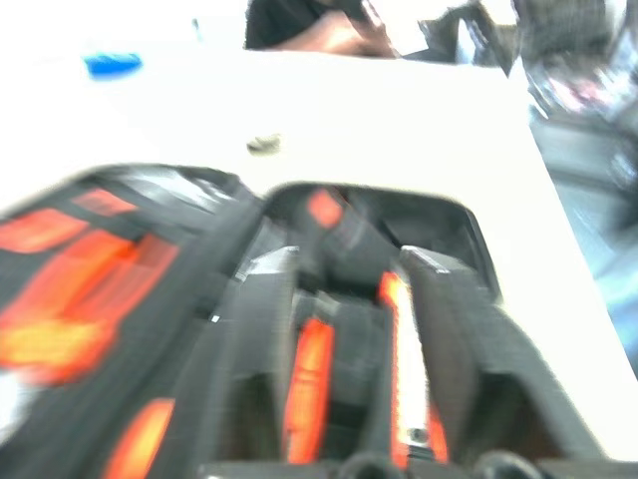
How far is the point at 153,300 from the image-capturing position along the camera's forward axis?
16.7cm

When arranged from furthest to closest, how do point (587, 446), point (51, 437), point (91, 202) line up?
1. point (91, 202)
2. point (51, 437)
3. point (587, 446)

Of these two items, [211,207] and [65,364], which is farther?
[211,207]

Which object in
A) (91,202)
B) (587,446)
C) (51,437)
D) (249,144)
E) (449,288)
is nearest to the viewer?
(587,446)

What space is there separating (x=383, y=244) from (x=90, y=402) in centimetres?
14.7

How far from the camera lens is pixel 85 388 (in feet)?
0.436

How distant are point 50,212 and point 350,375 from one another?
184 mm

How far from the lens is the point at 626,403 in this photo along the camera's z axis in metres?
0.161

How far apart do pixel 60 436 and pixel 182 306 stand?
0.061 meters

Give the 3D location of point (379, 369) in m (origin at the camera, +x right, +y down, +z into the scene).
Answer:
(0.023, 0.048, 0.148)

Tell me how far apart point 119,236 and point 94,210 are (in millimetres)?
33

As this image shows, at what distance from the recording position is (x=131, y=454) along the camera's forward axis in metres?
0.119

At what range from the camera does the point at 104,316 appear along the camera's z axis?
0.158 metres

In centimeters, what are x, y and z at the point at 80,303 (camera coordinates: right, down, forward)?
(-9.8, 2.5, 16.2)

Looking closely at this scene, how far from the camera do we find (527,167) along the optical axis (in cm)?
34.8

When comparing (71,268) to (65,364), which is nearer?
(65,364)

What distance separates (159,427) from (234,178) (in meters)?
0.169

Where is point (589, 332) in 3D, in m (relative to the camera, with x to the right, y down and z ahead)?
(0.135, 0.045, 0.193)

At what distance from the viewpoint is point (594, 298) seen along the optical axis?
0.212 meters

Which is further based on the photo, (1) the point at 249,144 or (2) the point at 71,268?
(1) the point at 249,144

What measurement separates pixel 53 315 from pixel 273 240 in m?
0.105

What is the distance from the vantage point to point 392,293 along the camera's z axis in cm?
18.7

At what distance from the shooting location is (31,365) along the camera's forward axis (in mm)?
138
